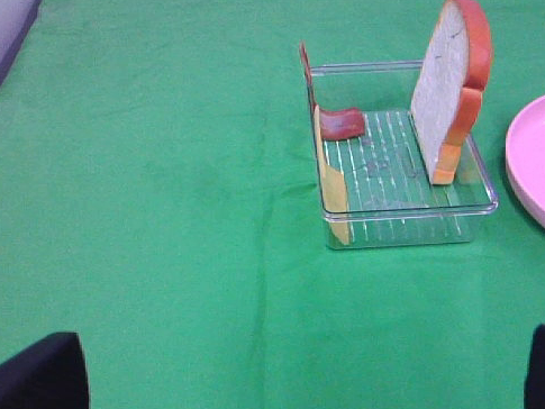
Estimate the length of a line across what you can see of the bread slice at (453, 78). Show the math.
True size ≈ 13.9 cm
Opposite edges: (426, 167), (477, 3)
Size in pixels = √((477 - 426)² + (167 - 3)²) = 172 px
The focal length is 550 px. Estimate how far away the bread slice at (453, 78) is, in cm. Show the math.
Depth = focal length · true size / size in pixels = 550 · 13.9 / 172 = 44.4 cm
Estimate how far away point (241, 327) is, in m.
0.400
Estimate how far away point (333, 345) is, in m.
0.391
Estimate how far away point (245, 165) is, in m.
0.508
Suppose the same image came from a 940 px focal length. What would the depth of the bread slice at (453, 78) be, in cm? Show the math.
Depth = focal length · true size / size in pixels = 940 · 13.9 / 172 = 76.0 cm
